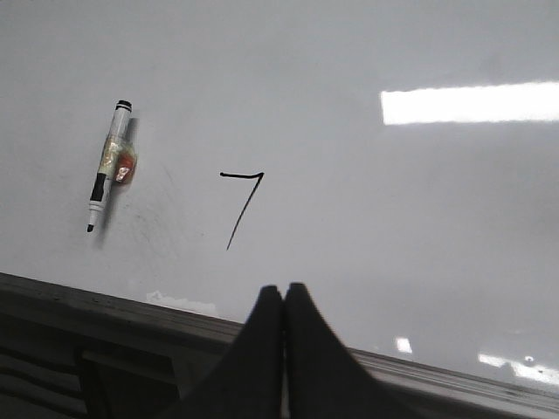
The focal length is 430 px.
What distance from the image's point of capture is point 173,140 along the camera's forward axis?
1.414ft

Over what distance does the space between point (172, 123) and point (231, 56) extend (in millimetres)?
90

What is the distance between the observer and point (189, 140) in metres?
0.42

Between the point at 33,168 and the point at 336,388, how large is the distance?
51.4 centimetres

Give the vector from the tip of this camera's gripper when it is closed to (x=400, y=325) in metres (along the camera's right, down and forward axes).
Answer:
(0.084, 0.058, 0.191)

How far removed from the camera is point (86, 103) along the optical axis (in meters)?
0.48

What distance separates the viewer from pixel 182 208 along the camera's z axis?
0.41 meters

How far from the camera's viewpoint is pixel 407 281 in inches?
12.40

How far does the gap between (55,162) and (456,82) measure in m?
0.41

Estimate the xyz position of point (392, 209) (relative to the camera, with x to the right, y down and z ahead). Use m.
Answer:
(0.085, 0.007, 0.333)

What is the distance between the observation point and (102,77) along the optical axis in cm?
48.5

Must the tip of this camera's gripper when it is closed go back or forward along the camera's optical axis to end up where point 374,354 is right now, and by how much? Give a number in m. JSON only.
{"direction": "forward", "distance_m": 0.191}

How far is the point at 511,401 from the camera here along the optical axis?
26.9cm

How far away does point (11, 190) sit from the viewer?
491 mm

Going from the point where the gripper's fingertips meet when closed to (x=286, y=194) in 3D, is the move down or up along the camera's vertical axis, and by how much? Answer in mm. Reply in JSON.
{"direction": "up", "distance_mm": 37}

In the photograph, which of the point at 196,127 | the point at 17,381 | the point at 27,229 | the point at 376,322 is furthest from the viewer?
the point at 17,381

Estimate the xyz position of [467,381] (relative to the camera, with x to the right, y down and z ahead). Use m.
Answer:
(0.121, 0.118, 0.282)

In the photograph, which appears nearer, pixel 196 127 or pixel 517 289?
pixel 517 289

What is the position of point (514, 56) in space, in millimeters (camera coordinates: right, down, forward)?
(177, -111, 331)

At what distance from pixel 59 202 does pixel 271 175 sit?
0.24 metres

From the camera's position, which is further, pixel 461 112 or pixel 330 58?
pixel 330 58

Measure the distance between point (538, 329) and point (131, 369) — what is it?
42.0 centimetres

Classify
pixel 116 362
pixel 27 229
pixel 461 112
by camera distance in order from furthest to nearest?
pixel 116 362
pixel 27 229
pixel 461 112

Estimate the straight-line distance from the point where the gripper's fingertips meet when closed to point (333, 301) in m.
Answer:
0.22

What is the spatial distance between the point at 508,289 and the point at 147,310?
293 mm

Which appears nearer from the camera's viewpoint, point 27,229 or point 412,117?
point 412,117

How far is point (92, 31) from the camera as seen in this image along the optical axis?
0.51 meters
